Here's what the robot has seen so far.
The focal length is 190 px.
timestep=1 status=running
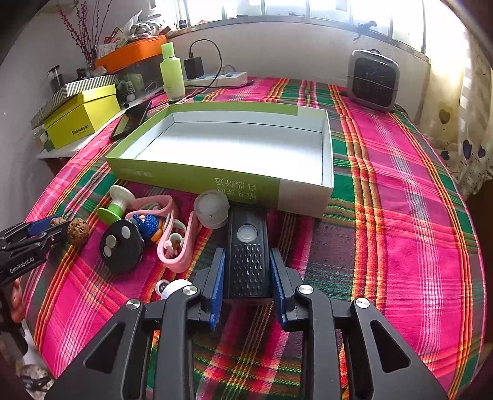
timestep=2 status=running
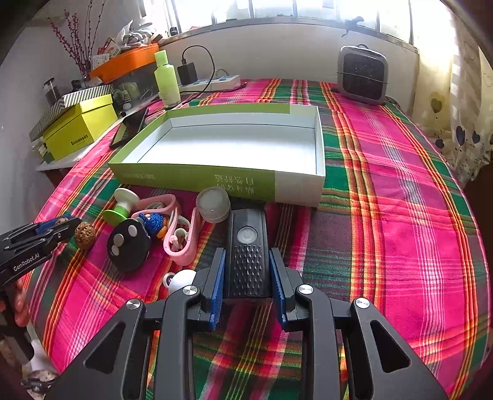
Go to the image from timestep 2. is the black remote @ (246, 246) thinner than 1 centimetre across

no

